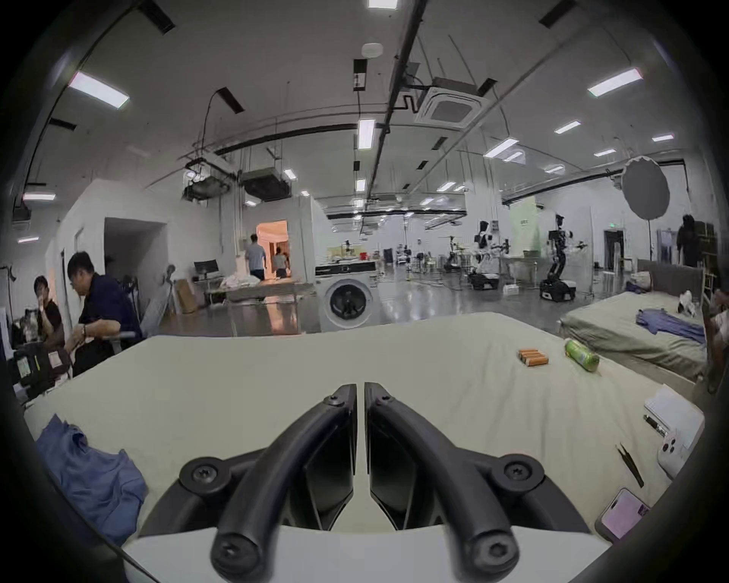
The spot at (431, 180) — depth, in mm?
It's 7712 mm away.
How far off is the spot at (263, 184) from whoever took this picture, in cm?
It's about 513.7 cm away.
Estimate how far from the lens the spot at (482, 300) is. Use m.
About 3.621 m.
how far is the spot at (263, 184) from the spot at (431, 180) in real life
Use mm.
Looks like 6264 mm.
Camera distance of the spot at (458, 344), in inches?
27.3 in from the camera.
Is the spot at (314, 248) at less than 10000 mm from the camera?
Yes.
